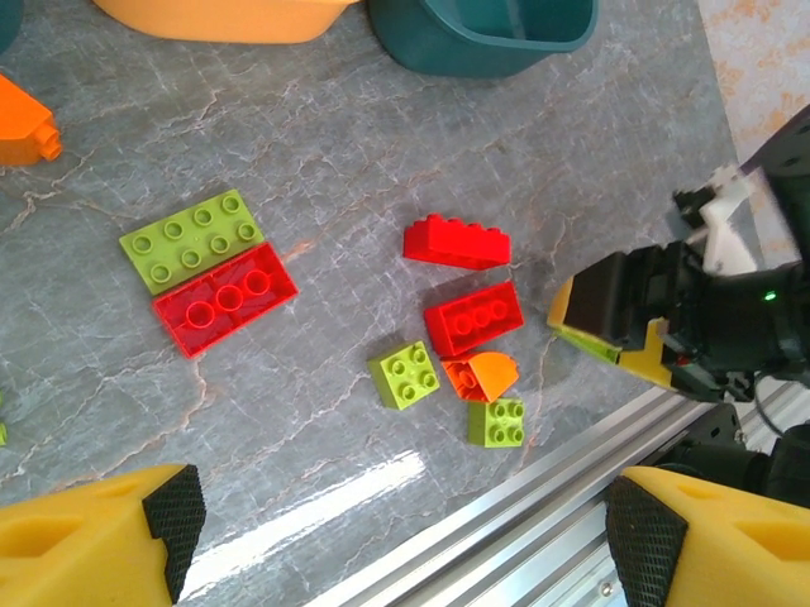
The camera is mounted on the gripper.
Of the left or right border of the picture, which does the green plate at (191, 240) sit nearer to?
left
If the flat red brick at (227, 296) is the target, is a leftward correction in the camera view the wrong move?
no
